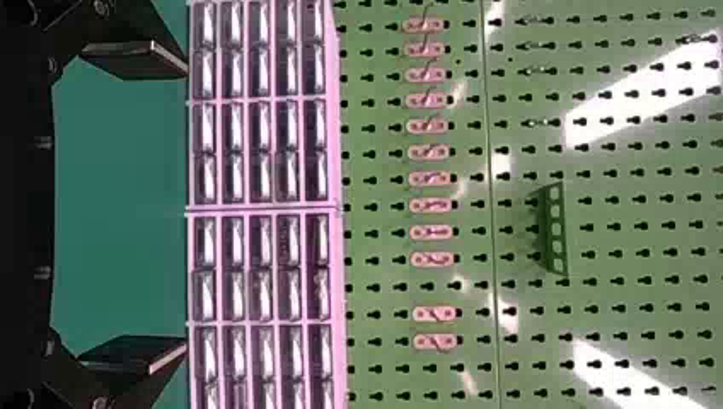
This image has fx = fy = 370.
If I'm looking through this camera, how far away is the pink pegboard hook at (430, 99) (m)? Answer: 0.70
